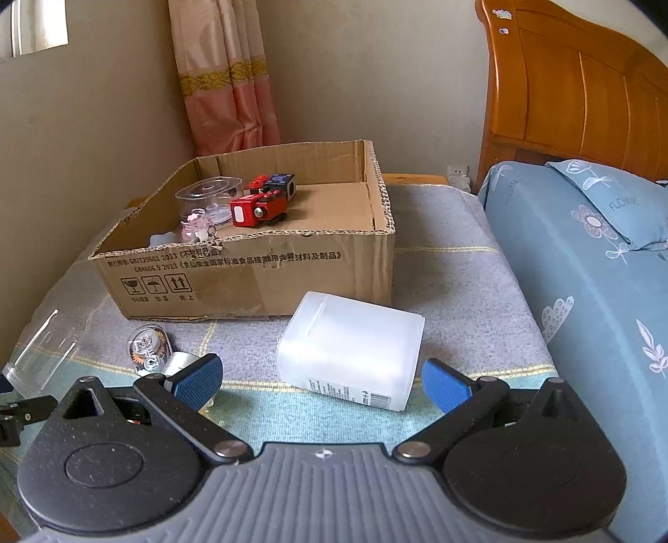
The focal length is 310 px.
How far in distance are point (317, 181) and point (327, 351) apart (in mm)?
304

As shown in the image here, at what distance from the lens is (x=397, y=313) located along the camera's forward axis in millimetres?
199

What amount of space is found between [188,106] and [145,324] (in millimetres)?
694

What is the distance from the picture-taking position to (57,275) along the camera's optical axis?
38.0 centimetres

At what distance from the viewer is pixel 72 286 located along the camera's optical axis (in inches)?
12.16

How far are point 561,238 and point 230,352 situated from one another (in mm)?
655

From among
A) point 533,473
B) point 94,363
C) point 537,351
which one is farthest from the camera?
point 94,363

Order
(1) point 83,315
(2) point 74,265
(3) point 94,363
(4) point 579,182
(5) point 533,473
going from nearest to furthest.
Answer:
(5) point 533,473 → (3) point 94,363 → (1) point 83,315 → (2) point 74,265 → (4) point 579,182

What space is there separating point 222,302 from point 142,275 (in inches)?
2.87

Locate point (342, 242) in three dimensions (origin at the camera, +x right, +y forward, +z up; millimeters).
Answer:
(13, 200, 28)

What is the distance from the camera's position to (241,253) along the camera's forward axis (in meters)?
0.208

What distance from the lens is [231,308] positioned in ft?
0.803

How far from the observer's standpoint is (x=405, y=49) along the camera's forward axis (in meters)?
0.786

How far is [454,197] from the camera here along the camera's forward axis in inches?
15.75

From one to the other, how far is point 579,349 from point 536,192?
435mm

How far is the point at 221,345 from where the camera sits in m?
0.239

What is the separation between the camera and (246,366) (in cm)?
22.4

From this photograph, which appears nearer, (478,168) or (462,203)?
(462,203)

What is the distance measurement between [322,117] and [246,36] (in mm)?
443

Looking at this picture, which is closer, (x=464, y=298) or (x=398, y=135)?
(x=464, y=298)

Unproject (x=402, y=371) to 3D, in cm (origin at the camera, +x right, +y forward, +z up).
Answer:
(4.5, 16.7, -4.8)

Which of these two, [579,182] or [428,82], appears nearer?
[579,182]

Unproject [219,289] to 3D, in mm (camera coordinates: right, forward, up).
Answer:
(-80, 232, -2)
